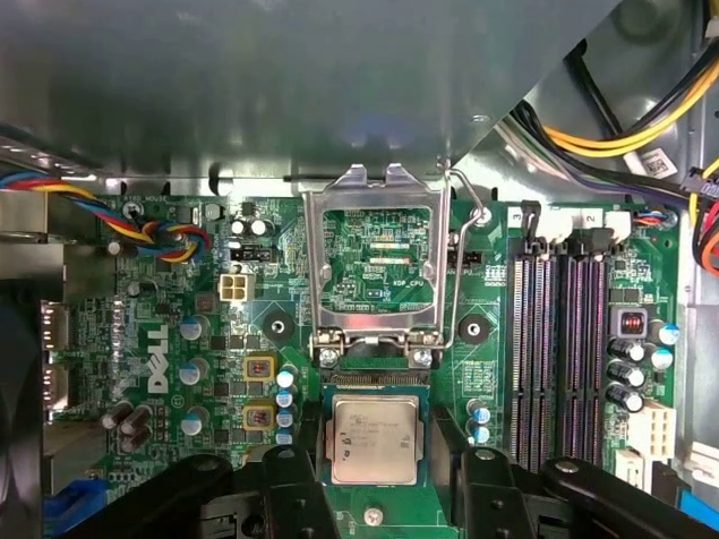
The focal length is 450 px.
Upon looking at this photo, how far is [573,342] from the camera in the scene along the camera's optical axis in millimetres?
168

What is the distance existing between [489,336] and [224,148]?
11.6 cm

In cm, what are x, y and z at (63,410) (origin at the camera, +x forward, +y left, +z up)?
(16.9, 11.3, -5.4)

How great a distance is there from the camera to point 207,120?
0.108 m

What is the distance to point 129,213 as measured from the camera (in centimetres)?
16.6

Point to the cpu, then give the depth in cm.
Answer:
[374,434], 15.5 cm

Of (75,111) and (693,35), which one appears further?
(693,35)

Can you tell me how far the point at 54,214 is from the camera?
147 mm

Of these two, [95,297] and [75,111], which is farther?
[95,297]

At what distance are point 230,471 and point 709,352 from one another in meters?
0.195

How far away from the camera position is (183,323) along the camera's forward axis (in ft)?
0.536

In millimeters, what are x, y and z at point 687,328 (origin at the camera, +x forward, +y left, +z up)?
(180, -133, -24)

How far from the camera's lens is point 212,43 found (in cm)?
7.0

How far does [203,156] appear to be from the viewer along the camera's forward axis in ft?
0.472

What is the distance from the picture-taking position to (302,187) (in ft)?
0.575

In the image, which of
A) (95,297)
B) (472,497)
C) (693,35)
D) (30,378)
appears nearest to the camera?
(472,497)

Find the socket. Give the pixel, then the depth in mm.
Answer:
[376,385], 160 mm

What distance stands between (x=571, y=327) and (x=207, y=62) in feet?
0.494

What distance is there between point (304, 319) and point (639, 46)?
17.4 cm
